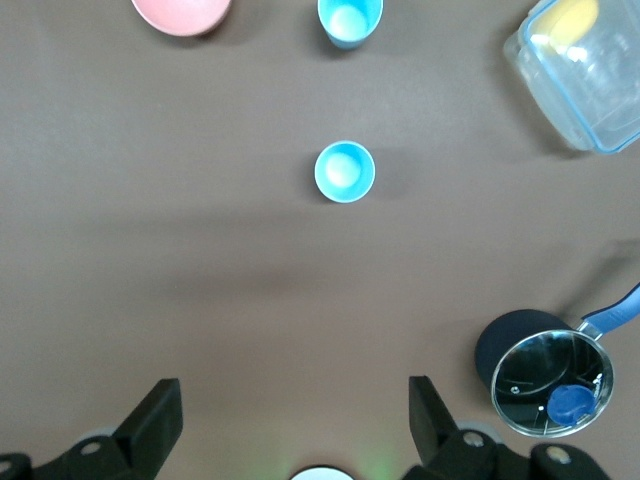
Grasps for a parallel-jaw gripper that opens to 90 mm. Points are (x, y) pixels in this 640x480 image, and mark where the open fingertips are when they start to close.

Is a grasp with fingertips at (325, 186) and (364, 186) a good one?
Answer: No

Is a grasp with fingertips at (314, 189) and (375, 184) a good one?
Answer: Yes

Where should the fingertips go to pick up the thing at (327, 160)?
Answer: [[347, 138], [354, 202]]

